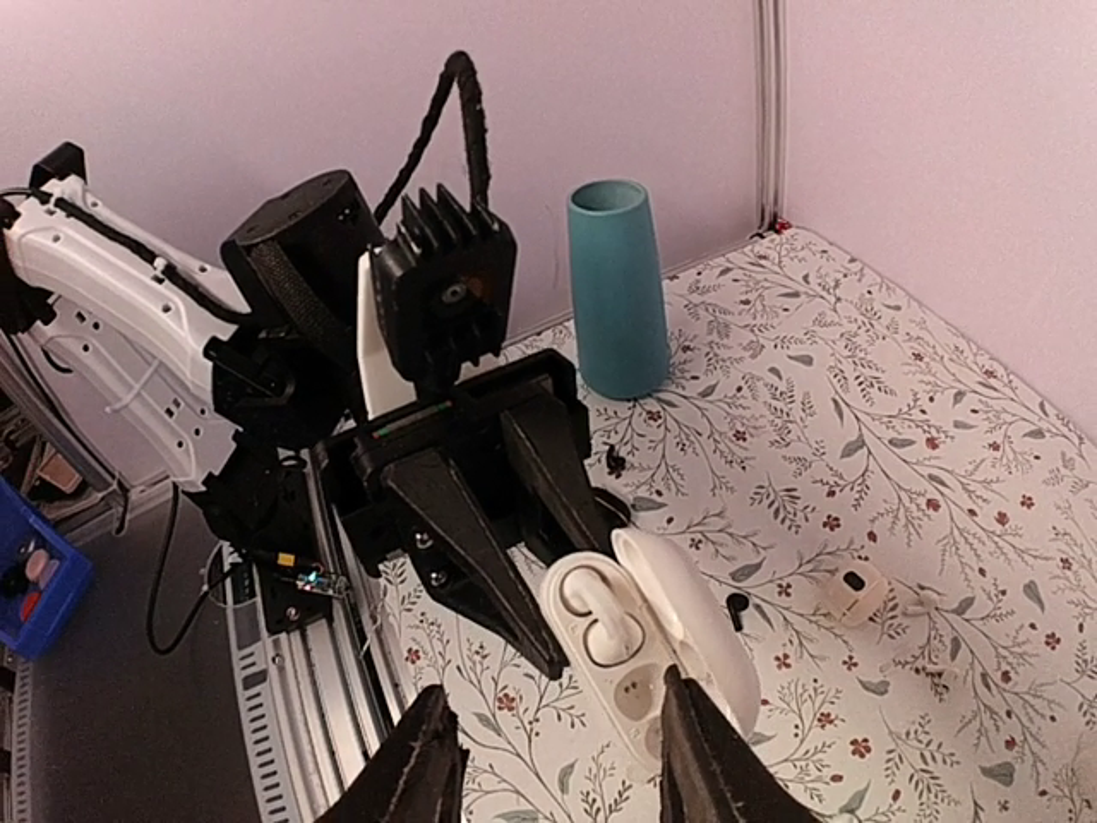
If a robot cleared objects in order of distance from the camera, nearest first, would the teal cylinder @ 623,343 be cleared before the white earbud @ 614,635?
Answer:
No
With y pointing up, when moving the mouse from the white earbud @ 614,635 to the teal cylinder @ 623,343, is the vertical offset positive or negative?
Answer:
Positive
